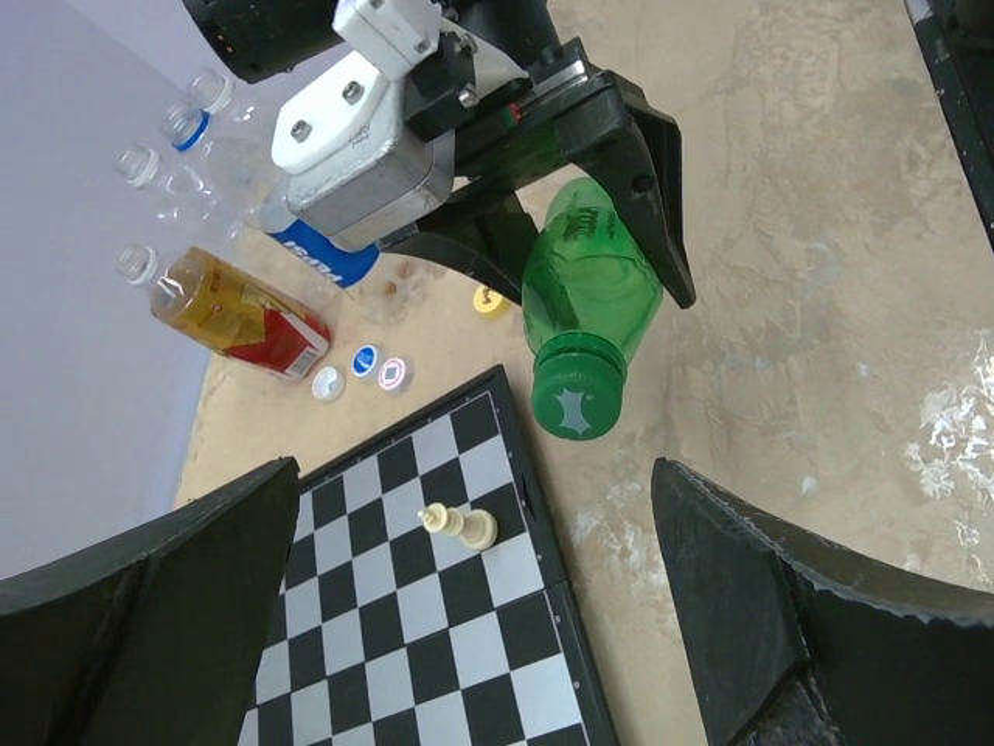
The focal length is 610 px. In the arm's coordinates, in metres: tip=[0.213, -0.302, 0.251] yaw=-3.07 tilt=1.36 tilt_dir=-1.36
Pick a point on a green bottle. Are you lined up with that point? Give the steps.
Green bottle: pixel (592, 294)
Spot straight below the gripper: (728, 592)
Offset right in the picture ≈ 0.012 m (measured in the arm's xy plane; from this camera angle, the point appears left of the landing spot)
Offset up in the picture ≈ 0.081 m
Picture right, in the arm's axes = (cos(yaw), sin(yaw)) = (cos(-3.07), sin(-3.07)) = (-0.997, -0.072)
Picture up, in the arm's axes = (-sin(yaw), cos(yaw)) = (0.072, -0.997)
Move = offset right × picture right + offset up × picture up = 0.012 × (-0.997, -0.072) + 0.081 × (0.072, -0.997) = (-0.006, -0.082) m
New position = tip + move = (0.213, -0.302) + (-0.006, -0.082) = (0.207, -0.384) m
Distance to move = √((-0.006)² + (-0.082)²) = 0.082 m
Lined up (within 0.02 m)? 0.082 ≥ 0.02, so no
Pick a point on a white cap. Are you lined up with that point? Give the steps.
White cap: pixel (330, 381)
Spot straight below the gripper: (728, 592)
Offset right in the picture ≈ -0.315 m
Offset up in the picture ≈ 0.204 m
Picture right, in the arm's axes = (cos(yaw), sin(yaw)) = (cos(-3.07), sin(-3.07)) = (-0.997, -0.072)
Picture up, in the arm's axes = (-sin(yaw), cos(yaw)) = (0.072, -0.997)
Move = offset right × picture right + offset up × picture up = -0.315 × (-0.997, -0.072) + 0.204 × (0.072, -0.997) = (0.329, -0.181) m
New position = tip + move = (0.213, -0.302) + (0.329, -0.181) = (0.542, -0.483) m
Distance to move = √(0.329² + (-0.181)²) = 0.376 m
Lined up (within 0.02 m)? 0.376 ≥ 0.02, so no
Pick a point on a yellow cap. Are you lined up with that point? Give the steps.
Yellow cap: pixel (488, 310)
Spot straight below the gripper: (728, 592)
Offset right in the picture ≈ -0.144 m
Offset up in the picture ≈ 0.221 m
Picture right, in the arm's axes = (cos(yaw), sin(yaw)) = (cos(-3.07), sin(-3.07)) = (-0.997, -0.072)
Picture up, in the arm's axes = (-sin(yaw), cos(yaw)) = (0.072, -0.997)
Move = offset right × picture right + offset up × picture up = -0.144 × (-0.997, -0.072) + 0.221 × (0.072, -0.997) = (0.159, -0.210) m
New position = tip + move = (0.213, -0.302) + (0.159, -0.210) = (0.372, -0.512) m
Distance to move = √(0.159² + (-0.210)²) = 0.263 m
Lined up (within 0.02 m)? 0.263 ≥ 0.02, so no
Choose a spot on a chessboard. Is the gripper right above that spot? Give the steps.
Chessboard: pixel (412, 637)
Spot straight below the gripper: (728, 592)
Offset right in the picture ≈ -0.197 m
Offset up in the picture ≈ -0.016 m
Picture right, in the arm's axes = (cos(yaw), sin(yaw)) = (cos(-3.07), sin(-3.07)) = (-0.997, -0.072)
Picture up, in the arm's axes = (-sin(yaw), cos(yaw)) = (0.072, -0.997)
Move = offset right × picture right + offset up × picture up = -0.197 × (-0.997, -0.072) + (-0.016) × (0.072, -0.997) = (0.195, 0.030) m
New position = tip + move = (0.213, -0.302) + (0.195, 0.030) = (0.408, -0.272) m
Distance to move = √(0.195² + 0.030²) = 0.197 m
Lined up (within 0.02 m)? 0.197 ≥ 0.02, so no
